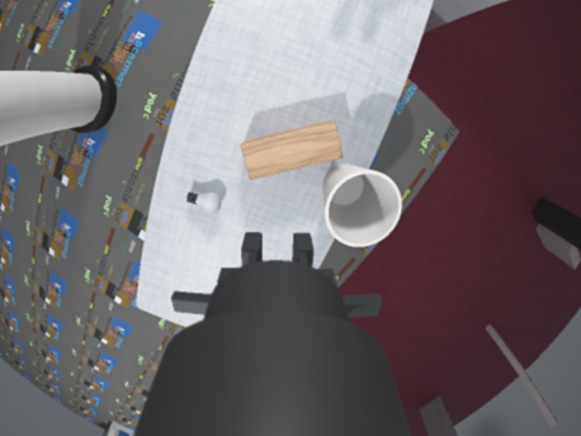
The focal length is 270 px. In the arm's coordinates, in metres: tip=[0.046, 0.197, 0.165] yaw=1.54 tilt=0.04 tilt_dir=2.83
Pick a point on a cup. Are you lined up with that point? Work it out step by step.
Cup: pixel (359, 204)
Going straight down, the gripper lands at: (276, 174)
Gap right in the picture ≈ 0.100 m
Gap up in the picture ≈ -0.031 m
Picture right, in the arm's axes = (cos(yaw), sin(yaw)) = (cos(1.54), sin(1.54)) = (0.031, 1.000)
Picture up, in the arm's axes = (-sin(yaw), cos(yaw)) = (-1.000, 0.031)
Move = gap right * picture right + gap up * picture up = 0.100 * (0.031, 1.000) + (-0.031) * (-1.000, 0.031) = (0.034, 0.099) m
Goal = tip + move = (0.046, 0.197) + (0.034, 0.099) = (0.080, 0.296) m
Length of the move = sqrt(0.034^2 + 0.099^2) = 0.105 m
Lined up (within 0.02 m)? 0.105 >= 0.02, so no
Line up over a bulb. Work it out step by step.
Bulb: pixel (204, 200)
Going straight down, the gripper lands at: (276, 174)
Gap right in the picture ≈ -0.084 m
Gap up in the picture ≈ -0.026 m
Picture right, in the arm's axes = (cos(yaw), sin(yaw)) = (cos(1.54), sin(1.54)) = (0.031, 1.000)
Picture up, in the arm's axes = (-sin(yaw), cos(yaw)) = (-1.000, 0.031)
Move = gap right * picture right + gap up * picture up = -0.084 * (0.031, 1.000) + (-0.026) * (-1.000, 0.031) = (0.023, -0.085) m
Goal = tip + move = (0.046, 0.197) + (0.023, -0.085) = (0.069, 0.112) m
Length of the move = sqrt(0.023^2 + (-0.085)^2) = 0.088 m
Lined up before moving (within 0.02 m)? 0.088 >= 0.02, so no
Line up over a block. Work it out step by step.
Block: pixel (292, 148)
Going straight down, the gripper lands at: (276, 174)
Gap right in the picture ≈ 0.015 m
Gap up in the picture ≈ 0.037 m
Picture right, in the arm's axes = (cos(yaw), sin(yaw)) = (cos(1.54), sin(1.54)) = (0.031, 1.000)
Picture up, in the arm's axes = (-sin(yaw), cos(yaw)) = (-1.000, 0.031)
Move = gap right * picture right + gap up * picture up = 0.015 * (0.031, 1.000) + 0.037 * (-1.000, 0.031) = (-0.037, 0.016) m
Goal = tip + move = (0.046, 0.197) + (-0.037, 0.016) = (0.009, 0.213) m
Length of the move = sqrt((-0.037)^2 + 0.016^2) = 0.040 m
Lined up before moving (within 0.02 m)? 0.040 >= 0.02, so no
